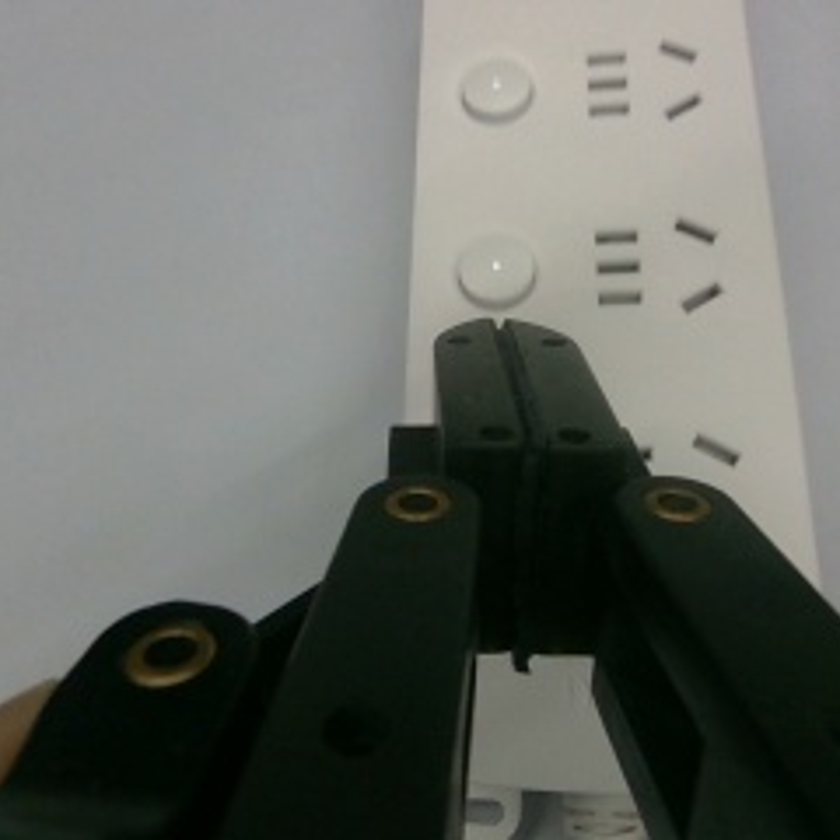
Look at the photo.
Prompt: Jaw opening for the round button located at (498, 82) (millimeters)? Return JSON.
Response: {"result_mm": 14}

